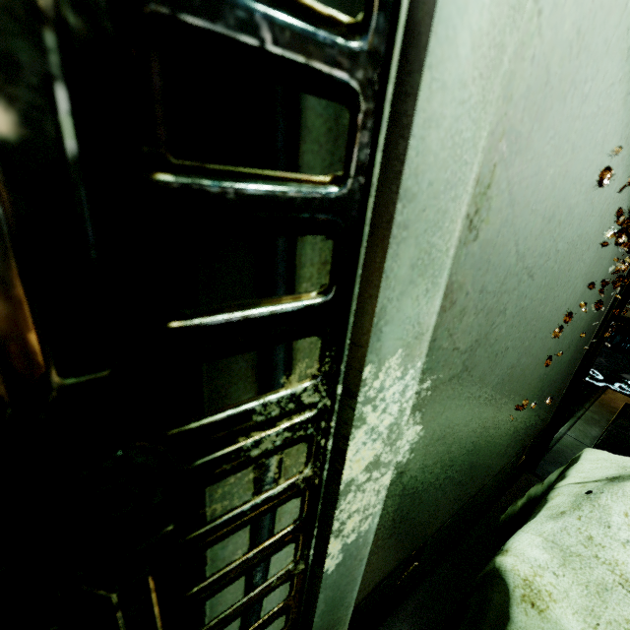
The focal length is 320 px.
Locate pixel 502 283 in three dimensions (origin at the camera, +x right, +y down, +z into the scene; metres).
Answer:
(0.40, -0.07, 0.68)

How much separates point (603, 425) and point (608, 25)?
463 centimetres

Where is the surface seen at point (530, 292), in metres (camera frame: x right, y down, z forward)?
(0.55, -0.06, 0.80)

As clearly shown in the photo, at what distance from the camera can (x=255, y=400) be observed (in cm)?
38

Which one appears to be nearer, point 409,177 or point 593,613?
point 409,177

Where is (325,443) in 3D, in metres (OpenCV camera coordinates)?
(0.02, 0.21, 0.52)

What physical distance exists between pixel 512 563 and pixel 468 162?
3.02 feet

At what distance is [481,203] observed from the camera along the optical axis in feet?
1.67

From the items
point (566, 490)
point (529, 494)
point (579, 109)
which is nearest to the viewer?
point (579, 109)

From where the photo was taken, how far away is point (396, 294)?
0.42 metres

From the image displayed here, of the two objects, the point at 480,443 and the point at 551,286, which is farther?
the point at 480,443

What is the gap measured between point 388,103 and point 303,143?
0.38 ft

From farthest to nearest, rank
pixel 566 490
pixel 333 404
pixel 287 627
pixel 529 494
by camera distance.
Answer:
pixel 529 494, pixel 566 490, pixel 287 627, pixel 333 404

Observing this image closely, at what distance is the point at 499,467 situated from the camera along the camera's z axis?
1482 mm

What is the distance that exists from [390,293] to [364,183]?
14 centimetres

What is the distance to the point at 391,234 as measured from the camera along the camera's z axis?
37 centimetres

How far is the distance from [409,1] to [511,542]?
1.12m

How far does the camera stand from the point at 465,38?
32 centimetres

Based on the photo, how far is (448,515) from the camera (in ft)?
4.07

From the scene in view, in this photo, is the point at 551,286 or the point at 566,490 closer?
the point at 551,286

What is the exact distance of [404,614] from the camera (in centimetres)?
134

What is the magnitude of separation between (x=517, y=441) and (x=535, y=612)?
3.01ft

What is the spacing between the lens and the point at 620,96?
0.67 metres
